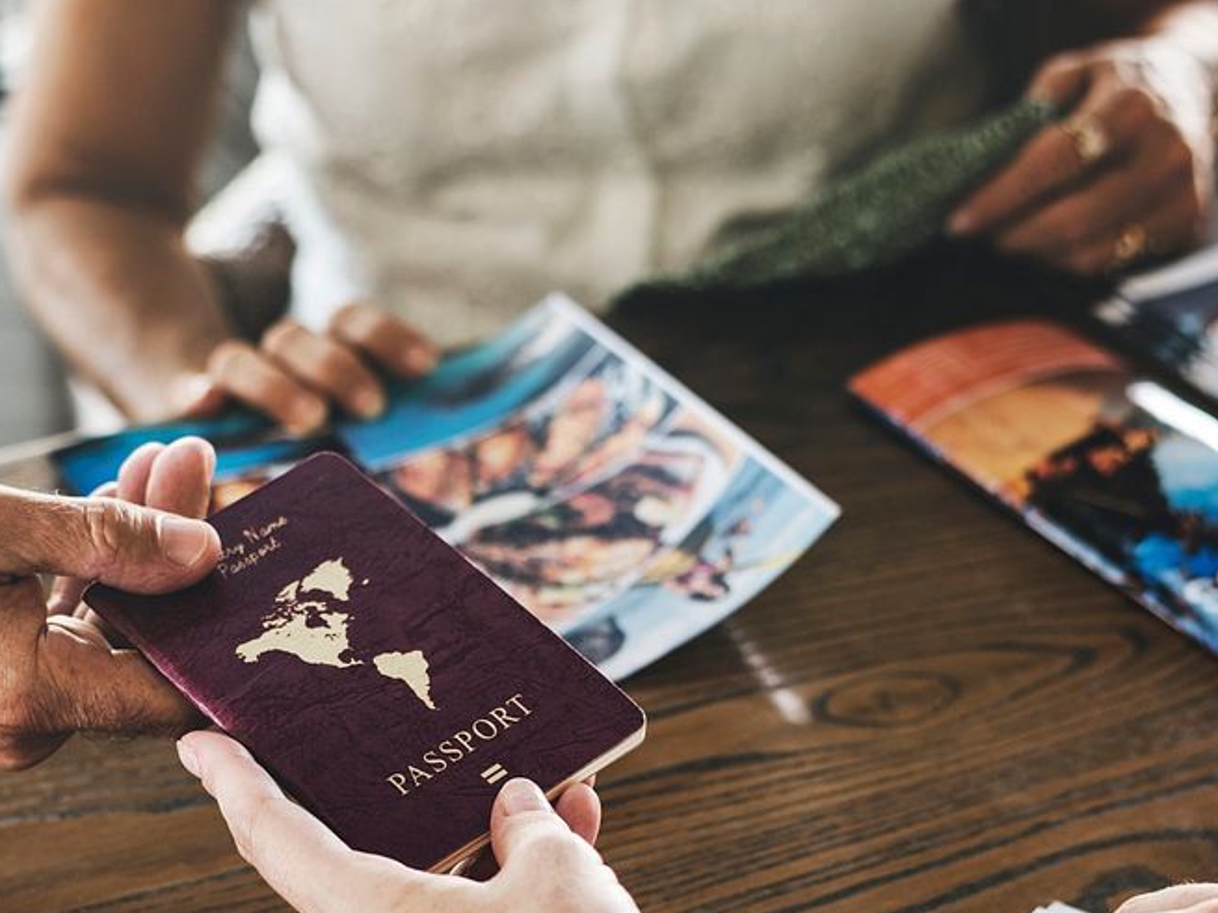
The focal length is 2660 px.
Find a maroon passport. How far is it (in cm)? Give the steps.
Position in the image: (374, 668)
Edge pixels: (99, 586), (582, 776)
Apparent size = √((582 − 99)² + (776 − 586)²) = 519 px
Physical size ≈ 13.3 cm
Distance = focal length × physical size ÷ apparent size = 2660 × 13.3 ÷ 519 = 68.2 cm
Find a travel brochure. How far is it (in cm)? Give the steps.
Position in the image: (553, 480)
Edge pixels: (62, 452), (820, 530)
Apparent size = √((820 − 62)² + (530 − 452)²) = 762 px
Physical size ≈ 23.7 cm
Distance = focal length × physical size ÷ apparent size = 2660 × 23.7 ÷ 762 = 82.7 cm
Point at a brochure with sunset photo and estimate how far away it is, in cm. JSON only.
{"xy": [1151, 488], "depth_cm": 82.3}
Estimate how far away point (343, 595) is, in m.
0.70
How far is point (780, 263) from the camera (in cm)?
92.7
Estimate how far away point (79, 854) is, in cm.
71.6
